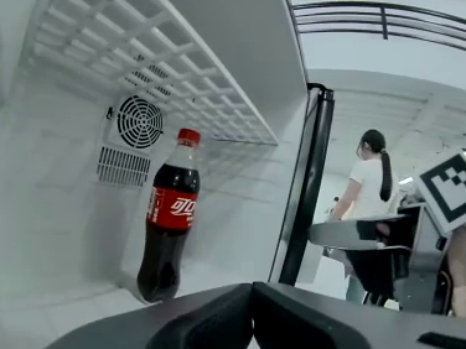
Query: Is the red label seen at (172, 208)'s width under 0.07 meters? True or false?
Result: True.
